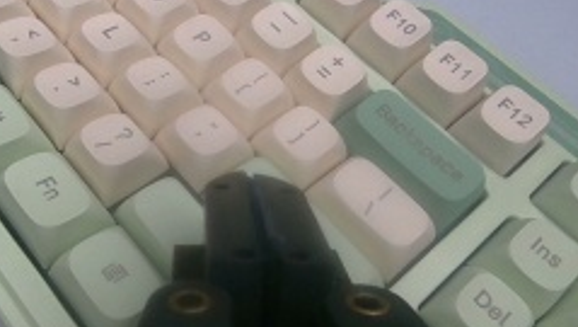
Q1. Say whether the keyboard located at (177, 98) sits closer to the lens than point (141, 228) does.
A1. no

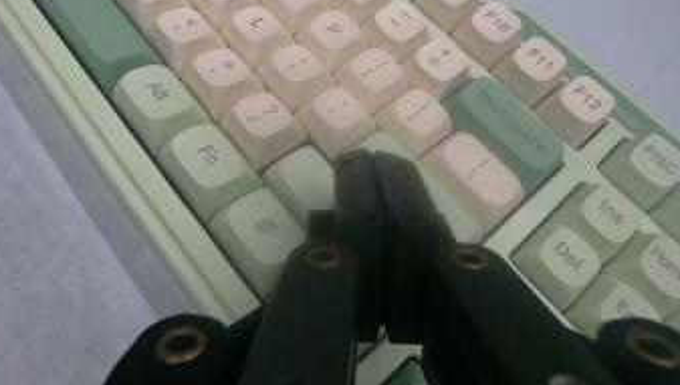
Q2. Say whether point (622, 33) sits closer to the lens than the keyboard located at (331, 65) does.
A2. no

